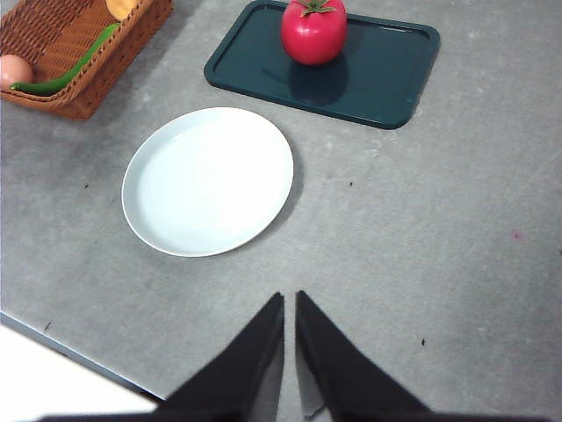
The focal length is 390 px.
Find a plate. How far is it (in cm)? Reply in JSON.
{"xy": [209, 181], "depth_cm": 43.4}
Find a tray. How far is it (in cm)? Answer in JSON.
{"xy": [378, 75], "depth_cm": 47.0}
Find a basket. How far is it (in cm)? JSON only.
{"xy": [79, 44], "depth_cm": 57.6}
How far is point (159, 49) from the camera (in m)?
0.553
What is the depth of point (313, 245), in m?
0.386
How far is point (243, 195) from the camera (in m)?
0.419
